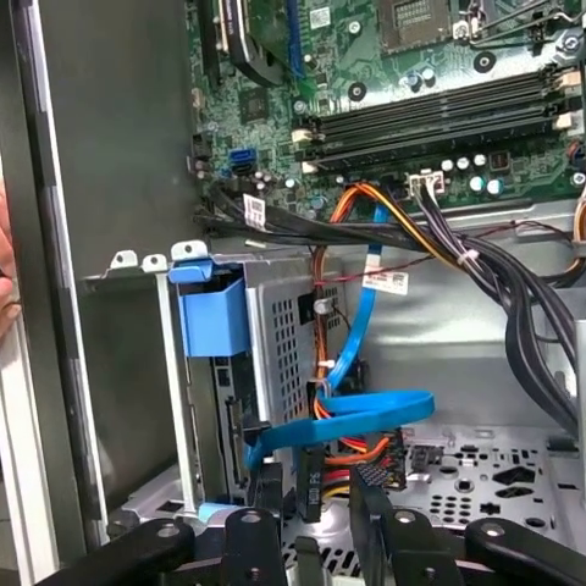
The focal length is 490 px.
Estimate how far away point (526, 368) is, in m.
0.189
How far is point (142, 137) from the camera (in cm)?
29.1
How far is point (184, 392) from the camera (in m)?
0.214
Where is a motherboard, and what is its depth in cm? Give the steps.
Position in the image: (321, 97)
Opposite edges: (194, 109), (585, 109)
Apparent span = 585 − 194 = 391 px
Real span ≈ 24.5 cm
Depth = focal length × real span / apparent span = 490 × 24.5 / 391 = 30.7 cm
